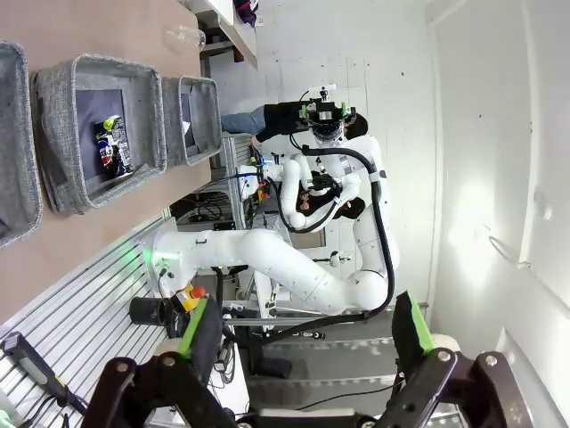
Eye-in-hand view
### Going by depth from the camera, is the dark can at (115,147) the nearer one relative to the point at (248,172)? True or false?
True.

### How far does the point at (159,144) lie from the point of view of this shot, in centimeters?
62.2 centimeters.

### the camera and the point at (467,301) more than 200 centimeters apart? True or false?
True.

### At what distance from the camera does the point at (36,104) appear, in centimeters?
33.1 centimeters.

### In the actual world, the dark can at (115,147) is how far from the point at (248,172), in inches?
61.1 inches.

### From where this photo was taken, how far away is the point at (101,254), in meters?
0.694 meters.

